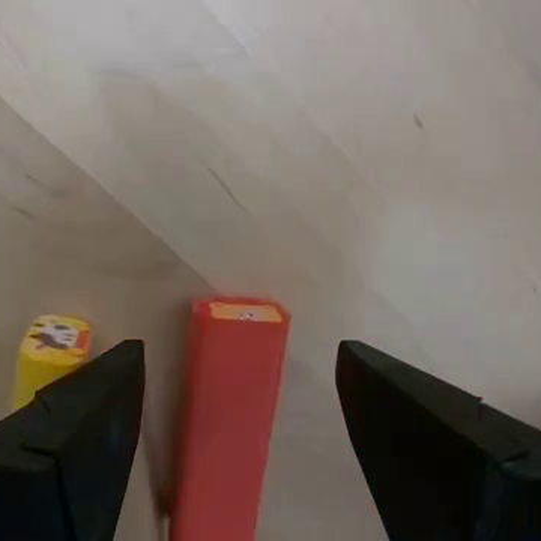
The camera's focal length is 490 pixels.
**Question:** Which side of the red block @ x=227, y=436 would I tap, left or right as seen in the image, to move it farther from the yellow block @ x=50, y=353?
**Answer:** left

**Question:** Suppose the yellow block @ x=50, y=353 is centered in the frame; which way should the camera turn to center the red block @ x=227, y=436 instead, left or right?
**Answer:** right

